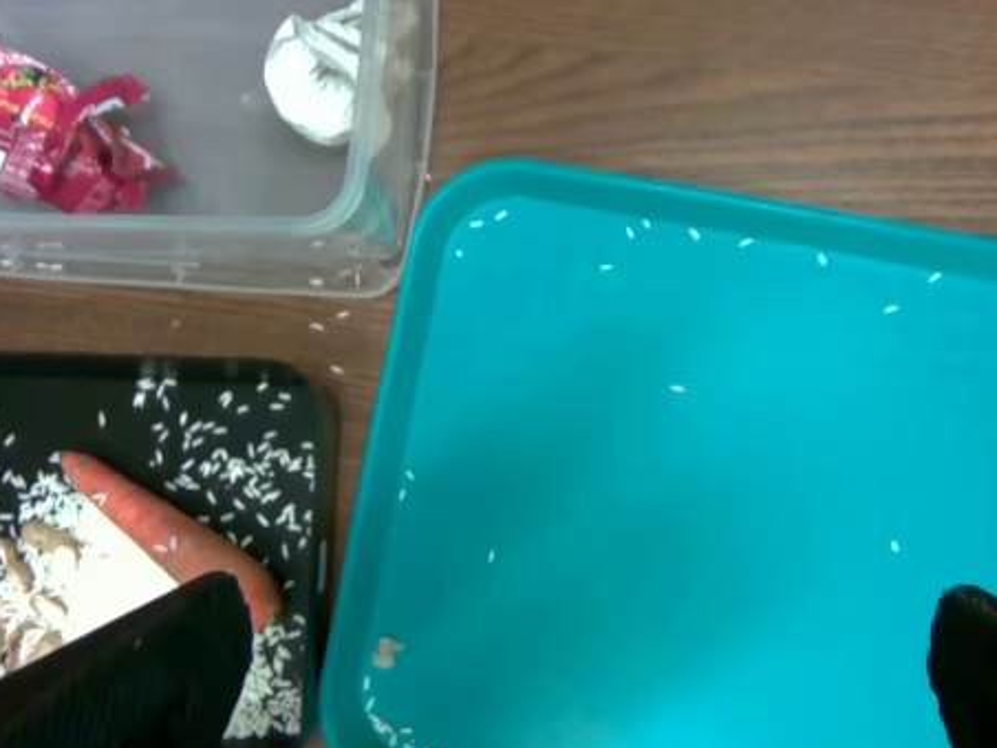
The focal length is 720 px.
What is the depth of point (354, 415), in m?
0.350
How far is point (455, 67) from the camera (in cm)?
36.7
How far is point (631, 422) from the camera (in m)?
0.343
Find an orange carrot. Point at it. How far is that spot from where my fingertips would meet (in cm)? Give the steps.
Where the fingertips would meet: at (586, 615), depth ≈ 9.5 cm
Orange carrot: at (186, 548), depth ≈ 32.1 cm
Forward = object depth - fingertip depth = 32.1 - 9.5 = 22.6 cm
Right of the fingertips ≈ -18.3 cm
Down from the fingertips ≈ 5.0 cm
Total distance = √(forward² + right² + down²) = √(22.6² + (-18.3)² + 5.0²) = 29.5 cm
